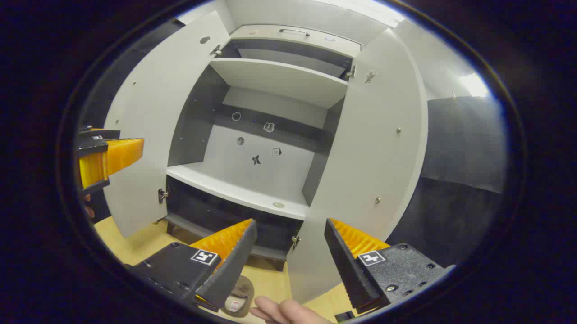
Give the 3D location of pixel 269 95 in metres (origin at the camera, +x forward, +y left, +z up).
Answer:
(0.605, 0.099, 0.376)

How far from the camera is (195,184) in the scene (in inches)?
13.67

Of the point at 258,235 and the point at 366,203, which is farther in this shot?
the point at 258,235

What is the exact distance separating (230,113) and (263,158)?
294 millimetres

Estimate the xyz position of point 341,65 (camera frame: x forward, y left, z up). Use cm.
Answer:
(40.0, -19.8, 43.5)

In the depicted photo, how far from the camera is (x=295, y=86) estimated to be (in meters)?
0.456

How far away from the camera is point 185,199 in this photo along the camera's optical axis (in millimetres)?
493

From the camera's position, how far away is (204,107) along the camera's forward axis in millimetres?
463

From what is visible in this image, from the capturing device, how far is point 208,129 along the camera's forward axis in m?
0.575

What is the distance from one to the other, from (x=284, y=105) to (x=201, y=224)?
66.7cm

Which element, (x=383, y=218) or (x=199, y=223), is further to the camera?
(x=199, y=223)

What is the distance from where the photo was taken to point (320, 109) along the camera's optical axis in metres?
0.616

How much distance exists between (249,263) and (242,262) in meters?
0.497

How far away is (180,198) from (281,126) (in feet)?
1.846

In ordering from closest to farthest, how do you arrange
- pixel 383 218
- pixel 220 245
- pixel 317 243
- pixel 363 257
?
1. pixel 363 257
2. pixel 220 245
3. pixel 383 218
4. pixel 317 243

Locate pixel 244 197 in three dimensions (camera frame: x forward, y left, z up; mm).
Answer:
(383, 128, -101)

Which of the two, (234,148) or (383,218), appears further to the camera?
(234,148)

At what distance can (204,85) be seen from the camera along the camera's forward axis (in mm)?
385

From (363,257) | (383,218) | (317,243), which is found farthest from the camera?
(317,243)

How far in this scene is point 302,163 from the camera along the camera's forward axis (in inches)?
25.06

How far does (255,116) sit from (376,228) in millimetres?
645

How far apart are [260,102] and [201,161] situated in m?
0.424

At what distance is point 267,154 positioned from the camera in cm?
62.9
